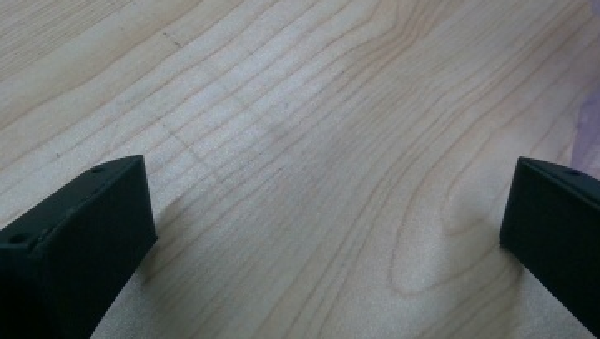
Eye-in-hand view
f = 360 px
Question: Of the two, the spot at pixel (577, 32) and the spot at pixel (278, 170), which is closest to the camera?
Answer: Comparing the spot at pixel (577, 32) with the spot at pixel (278, 170), the nearer to the camera is the spot at pixel (278, 170).

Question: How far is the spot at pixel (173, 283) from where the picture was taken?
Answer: The spot at pixel (173, 283) is at a depth of 3.6 inches.

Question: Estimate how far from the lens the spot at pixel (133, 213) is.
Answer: Looking through the camera, the spot at pixel (133, 213) is about 3.1 inches away.

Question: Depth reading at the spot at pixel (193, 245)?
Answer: Relative to the camera, the spot at pixel (193, 245) sits at a depth of 3.8 inches.

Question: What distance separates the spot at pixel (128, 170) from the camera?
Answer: The distance between the lens and the spot at pixel (128, 170) is 3.0 inches.

